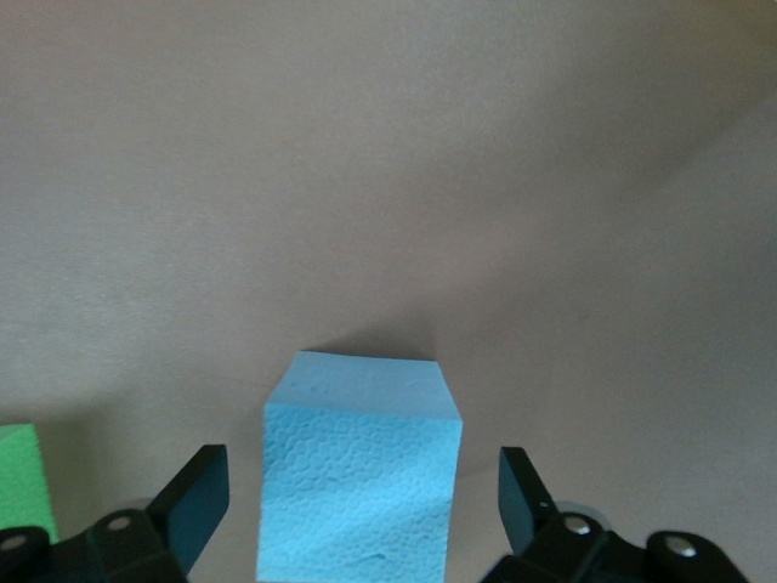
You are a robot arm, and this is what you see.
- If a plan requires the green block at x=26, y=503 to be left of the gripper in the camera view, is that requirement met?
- Yes.
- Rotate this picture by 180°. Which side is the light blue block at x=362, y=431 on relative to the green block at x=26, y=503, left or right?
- Left.
